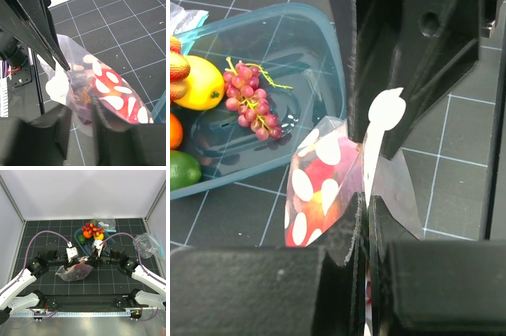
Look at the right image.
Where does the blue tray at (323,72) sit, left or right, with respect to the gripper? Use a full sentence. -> Relative to the end effector, the blue tray at (323,72) falls on the left.
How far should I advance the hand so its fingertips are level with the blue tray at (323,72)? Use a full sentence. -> The forward offset of the blue tray at (323,72) from the gripper's fingertips along the tool axis is 33.9 centimetres.
